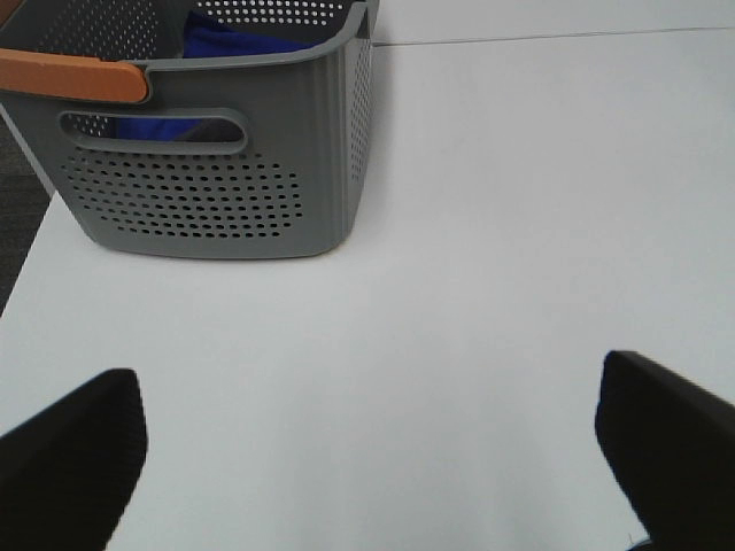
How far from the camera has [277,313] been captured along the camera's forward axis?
1.444 ft

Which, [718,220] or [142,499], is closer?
[142,499]

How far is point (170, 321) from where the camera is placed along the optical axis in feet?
1.43

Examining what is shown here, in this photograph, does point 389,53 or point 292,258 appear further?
point 389,53

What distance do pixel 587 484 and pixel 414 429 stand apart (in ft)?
0.36

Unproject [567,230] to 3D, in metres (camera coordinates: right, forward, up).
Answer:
(0.177, 0.497, 0.018)

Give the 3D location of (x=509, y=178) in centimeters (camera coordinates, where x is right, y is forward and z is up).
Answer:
(13.7, 54.1, 6.9)

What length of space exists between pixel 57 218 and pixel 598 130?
0.53 metres

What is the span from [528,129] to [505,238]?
15.9cm

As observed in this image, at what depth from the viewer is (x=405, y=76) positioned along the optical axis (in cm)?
65.8

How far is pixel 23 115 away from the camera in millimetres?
369

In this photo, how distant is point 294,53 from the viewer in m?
0.33

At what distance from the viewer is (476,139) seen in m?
0.58

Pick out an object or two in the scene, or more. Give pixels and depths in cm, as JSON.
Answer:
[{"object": "orange handle", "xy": [69, 75], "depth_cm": 33.1}]

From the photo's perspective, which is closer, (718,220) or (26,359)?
(26,359)

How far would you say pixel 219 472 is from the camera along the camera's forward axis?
36.0 centimetres

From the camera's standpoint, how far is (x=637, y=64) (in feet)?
2.17

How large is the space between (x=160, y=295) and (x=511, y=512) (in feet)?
0.98
